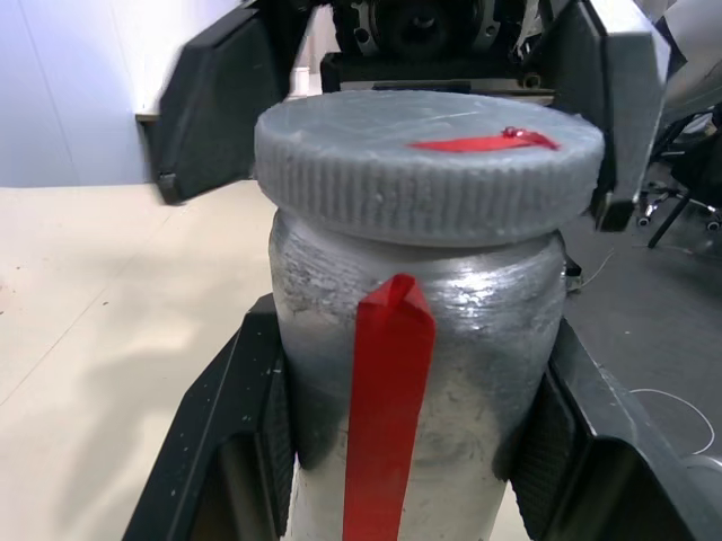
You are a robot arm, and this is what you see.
What depth does the camera see the jar at (411,371) at?
0.058 m
Tell me the distance from the viewpoint to point (325,357).
0.062 m
How far into the scene is point (317,402), counting from the camera?
0.067 m
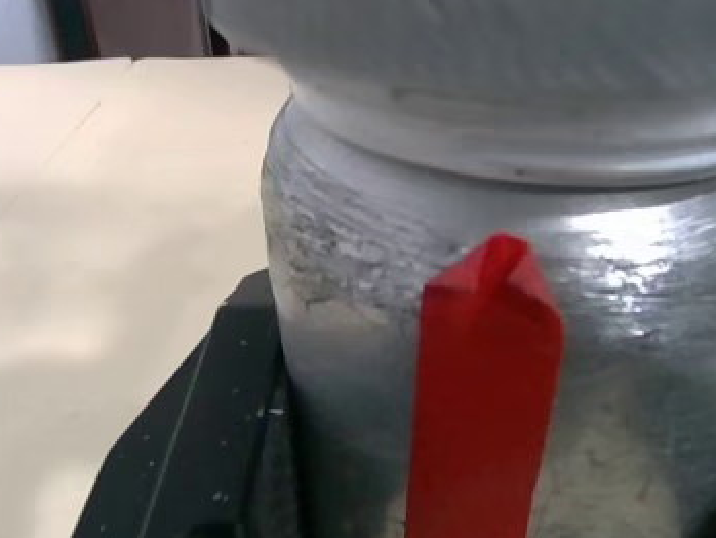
What depth does the camera see the jar at (534,411) at?
0.057 m
Tell me the distance from the viewpoint to point (282,323).
0.069 m
How far into the scene is point (56,309), counting from the camera?
0.402 m
